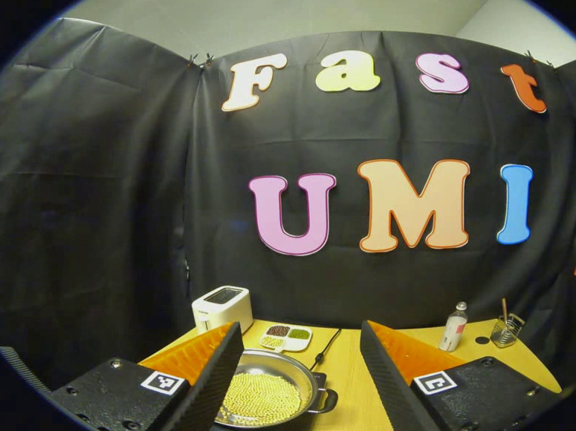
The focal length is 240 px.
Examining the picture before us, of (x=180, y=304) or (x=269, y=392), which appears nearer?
(x=269, y=392)

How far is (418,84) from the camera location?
0.614m

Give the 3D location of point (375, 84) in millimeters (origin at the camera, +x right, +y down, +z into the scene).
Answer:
(290, -512, 657)

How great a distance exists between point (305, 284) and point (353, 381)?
0.400m

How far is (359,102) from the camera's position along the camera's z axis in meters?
0.690

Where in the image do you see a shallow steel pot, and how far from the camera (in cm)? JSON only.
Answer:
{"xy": [273, 394], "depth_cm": 37.1}

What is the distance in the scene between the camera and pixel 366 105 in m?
0.682

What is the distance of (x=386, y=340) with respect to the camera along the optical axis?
10.9 cm

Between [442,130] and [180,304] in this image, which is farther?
[180,304]

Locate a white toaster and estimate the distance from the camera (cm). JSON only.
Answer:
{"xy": [222, 308], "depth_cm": 65.1}

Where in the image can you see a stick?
(505,308)

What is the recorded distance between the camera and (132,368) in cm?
6.3

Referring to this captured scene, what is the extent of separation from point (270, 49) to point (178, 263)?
1162 mm

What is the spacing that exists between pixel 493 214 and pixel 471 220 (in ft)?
0.282

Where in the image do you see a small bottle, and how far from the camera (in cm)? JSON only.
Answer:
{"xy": [455, 326], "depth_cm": 46.0}

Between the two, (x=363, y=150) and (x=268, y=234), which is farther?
(x=268, y=234)

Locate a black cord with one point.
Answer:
(319, 357)

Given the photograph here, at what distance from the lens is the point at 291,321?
2.578 feet

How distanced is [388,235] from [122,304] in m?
0.974

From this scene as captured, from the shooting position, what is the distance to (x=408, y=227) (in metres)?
0.634

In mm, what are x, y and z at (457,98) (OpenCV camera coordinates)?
(569, -466, 562)

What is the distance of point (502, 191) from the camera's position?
51.3cm
